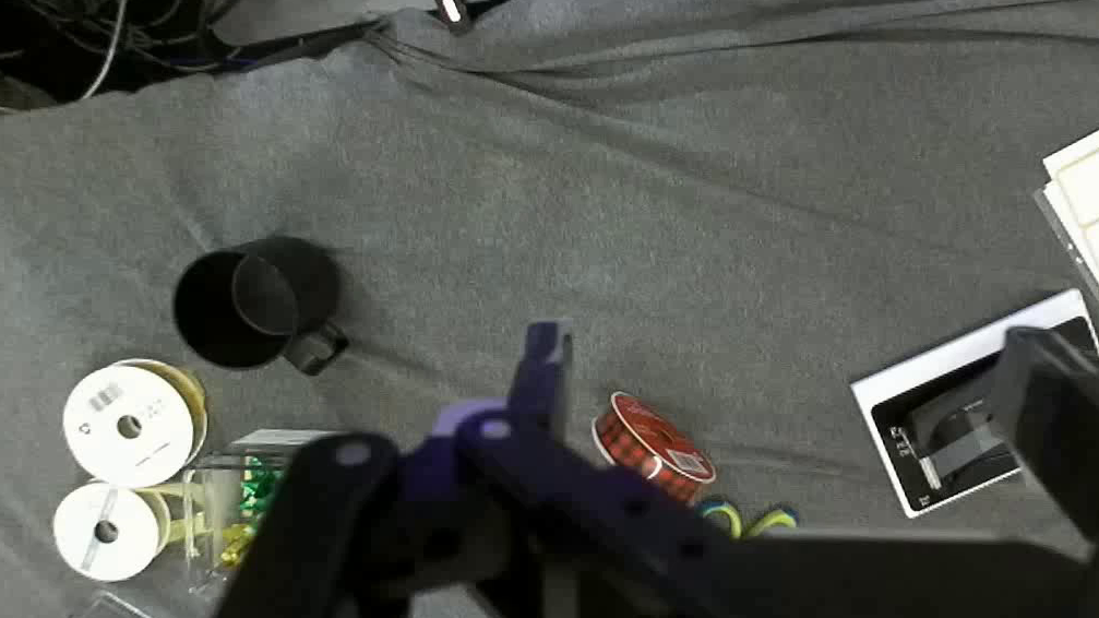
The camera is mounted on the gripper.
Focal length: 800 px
Question: the tape roll at x=130, y=422, width
In meters, please.
Answer: 0.099 m.

Question: What's the depth to the tape roll at x=130, y=422 (meters)?
Answer: 0.633 m.

